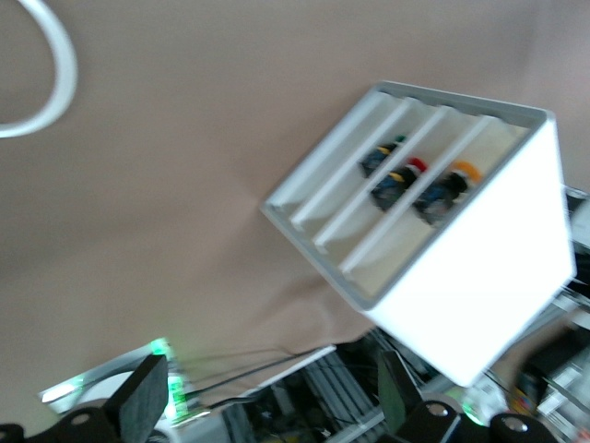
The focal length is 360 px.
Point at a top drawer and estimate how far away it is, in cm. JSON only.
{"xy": [480, 137], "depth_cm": 41.9}
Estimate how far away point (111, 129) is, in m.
0.439
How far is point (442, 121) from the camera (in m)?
0.470
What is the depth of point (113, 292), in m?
0.541
